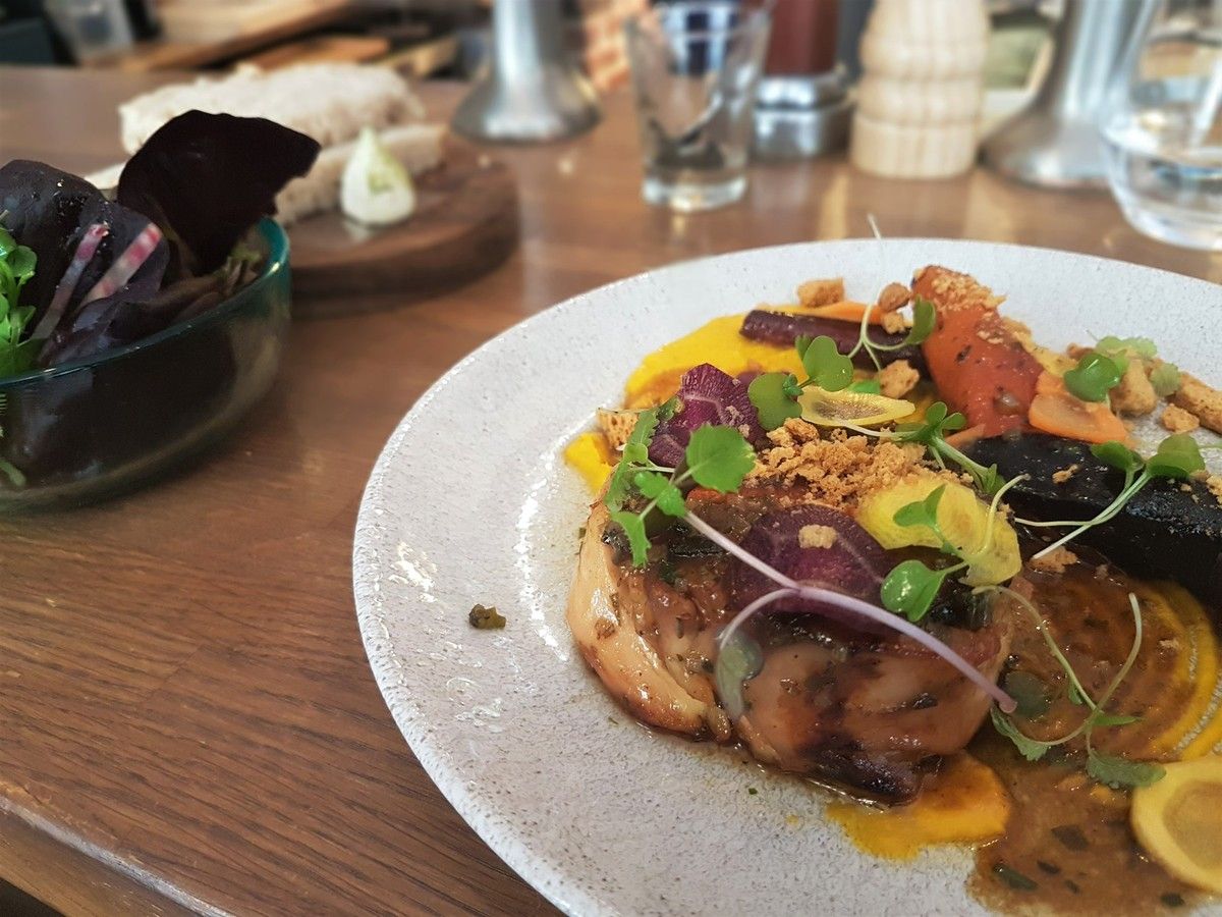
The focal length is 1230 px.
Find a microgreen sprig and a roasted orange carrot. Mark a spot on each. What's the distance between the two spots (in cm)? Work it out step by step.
Microgreen sprig: at (1095, 715), depth ≈ 24.4 cm
Roasted orange carrot: at (976, 354), depth ≈ 31.1 cm
Gap in the image plane ≈ 7.7 cm
Depth gap = 31.1 - 24.4 = 6.7 cm
Straight-line distance = √(gap in the image plane² + depth gap²) = √(7.7² + 6.7²) = 10.2 cm
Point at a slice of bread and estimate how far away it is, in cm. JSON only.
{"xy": [282, 100], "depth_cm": 49.5}
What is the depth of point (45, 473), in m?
0.300
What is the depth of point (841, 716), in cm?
23.7
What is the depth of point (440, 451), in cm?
29.7
